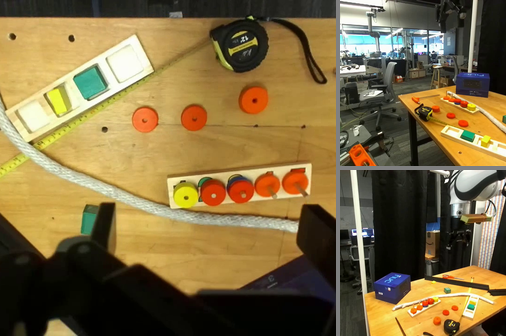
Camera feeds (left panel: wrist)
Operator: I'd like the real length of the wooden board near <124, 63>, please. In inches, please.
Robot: The longest measurement of the wooden board near <124, 63> is around 8.4 in.
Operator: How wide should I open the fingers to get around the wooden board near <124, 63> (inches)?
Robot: Measured across, the wooden board near <124, 63> comes to 2.1 in.
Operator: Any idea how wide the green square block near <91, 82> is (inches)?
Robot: Width-wise, the green square block near <91, 82> comes in at 1.5 in.
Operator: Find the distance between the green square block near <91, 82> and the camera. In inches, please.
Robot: The depth of the green square block near <91, 82> is 18.0 in.
